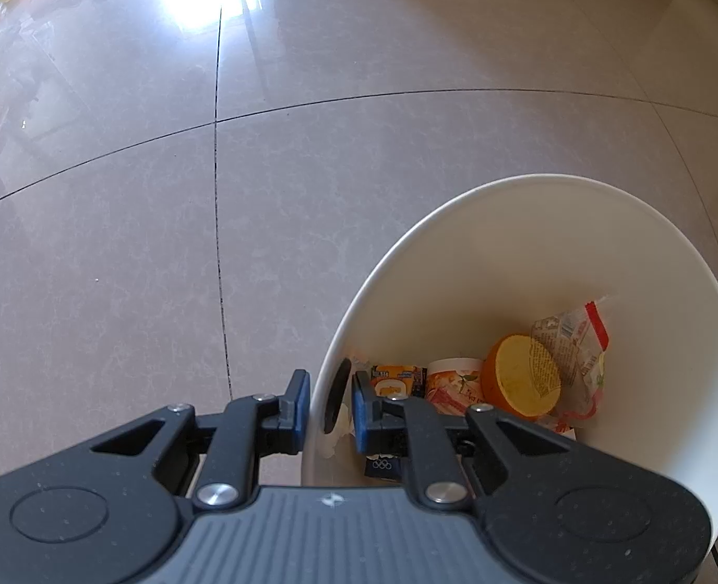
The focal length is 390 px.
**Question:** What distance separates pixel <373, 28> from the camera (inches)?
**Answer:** 21.0 inches

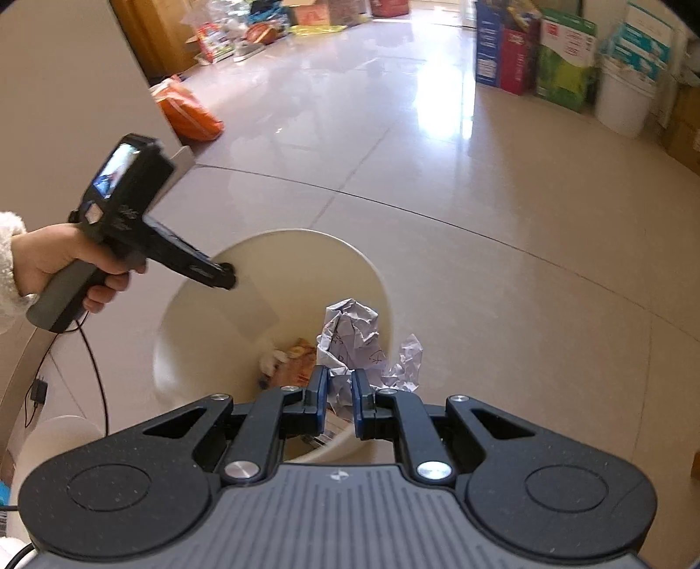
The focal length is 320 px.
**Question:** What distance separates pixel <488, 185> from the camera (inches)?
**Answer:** 27.0 inches

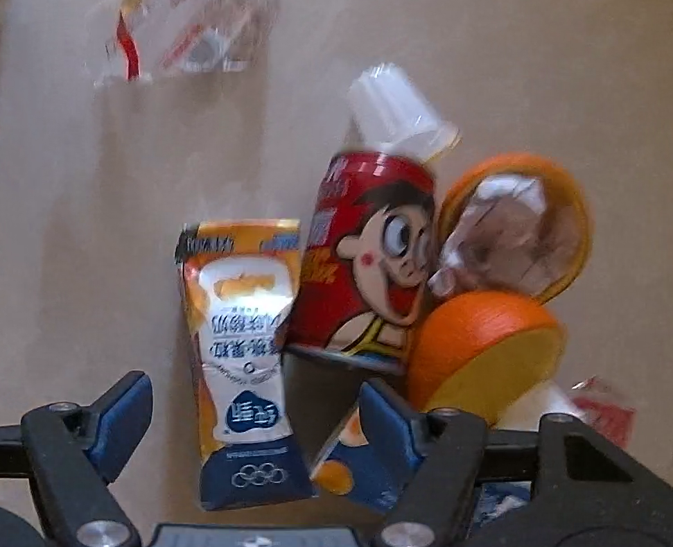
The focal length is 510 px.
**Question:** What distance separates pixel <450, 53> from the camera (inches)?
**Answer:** 11.1 inches

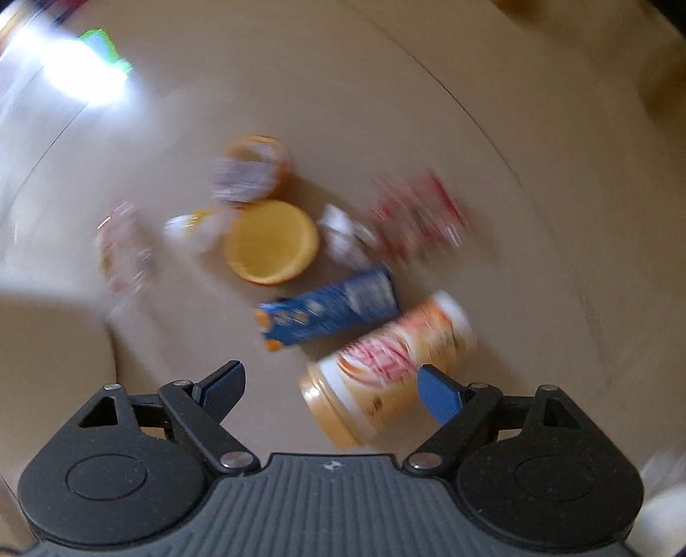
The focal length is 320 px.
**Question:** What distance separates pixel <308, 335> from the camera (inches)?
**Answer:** 9.5 inches

